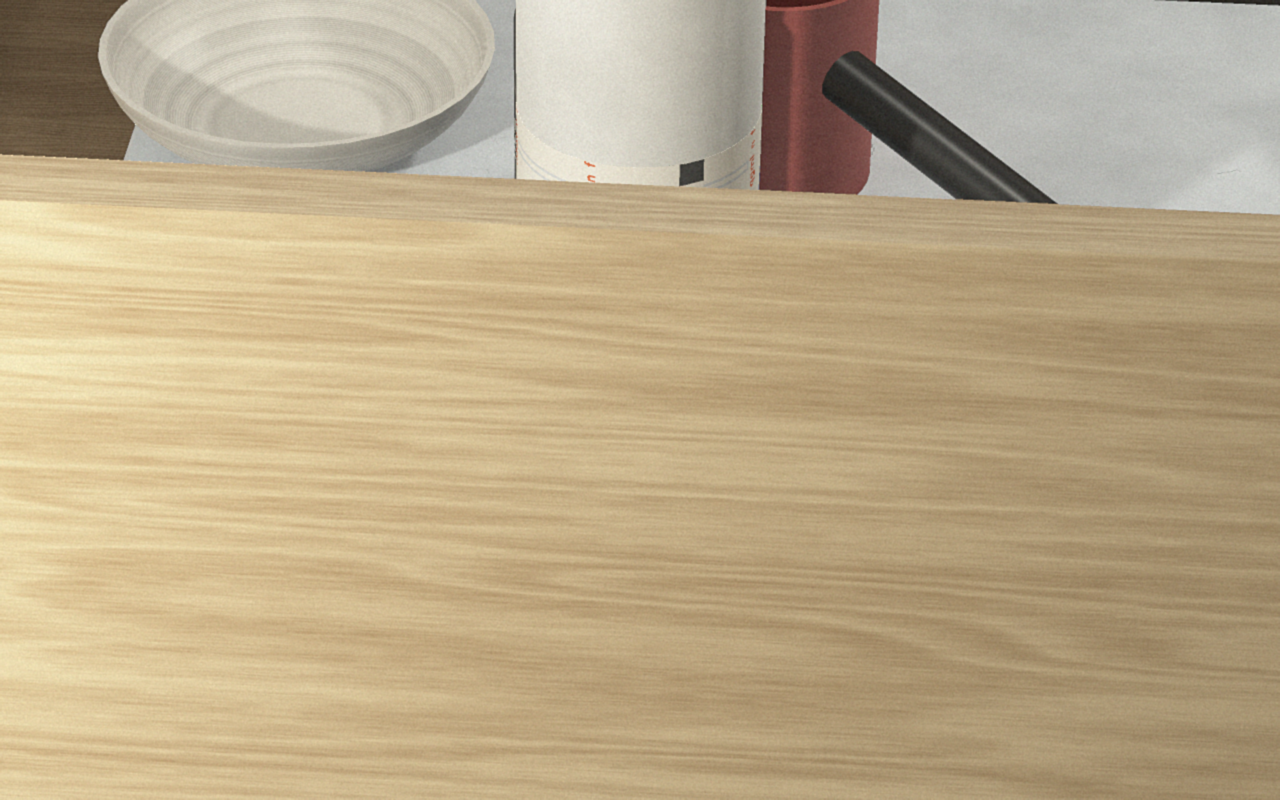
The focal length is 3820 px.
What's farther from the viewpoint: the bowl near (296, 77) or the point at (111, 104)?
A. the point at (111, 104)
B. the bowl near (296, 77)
A.
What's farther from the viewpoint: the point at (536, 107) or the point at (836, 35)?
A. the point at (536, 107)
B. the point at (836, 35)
B.
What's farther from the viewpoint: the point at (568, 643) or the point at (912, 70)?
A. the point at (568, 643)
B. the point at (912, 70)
B.
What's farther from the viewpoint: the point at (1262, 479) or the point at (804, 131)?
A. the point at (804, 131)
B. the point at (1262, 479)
A.
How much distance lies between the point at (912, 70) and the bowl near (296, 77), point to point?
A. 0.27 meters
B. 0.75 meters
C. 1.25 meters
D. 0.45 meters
A.
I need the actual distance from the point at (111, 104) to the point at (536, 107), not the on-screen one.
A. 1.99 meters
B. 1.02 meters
A.
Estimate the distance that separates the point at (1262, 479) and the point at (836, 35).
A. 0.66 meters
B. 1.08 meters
A.
